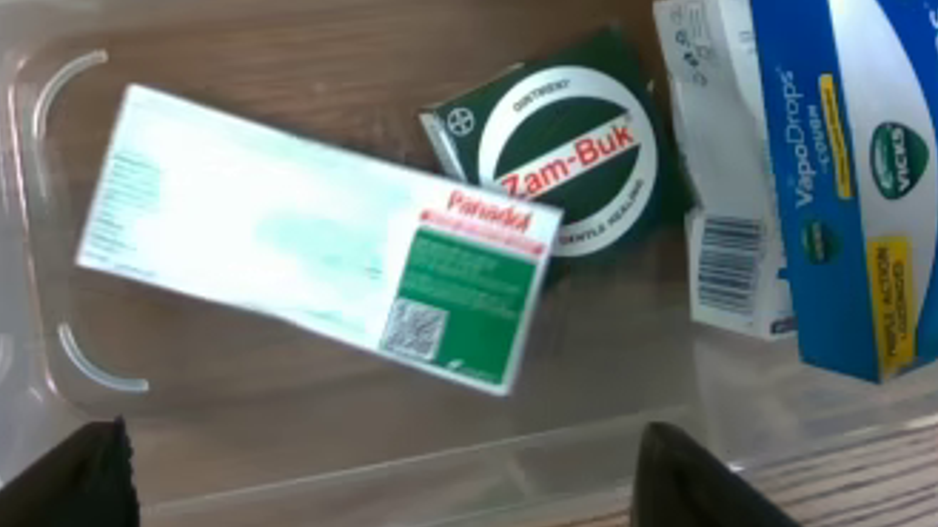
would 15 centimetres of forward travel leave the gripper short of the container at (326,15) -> Yep.
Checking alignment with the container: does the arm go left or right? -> Left.
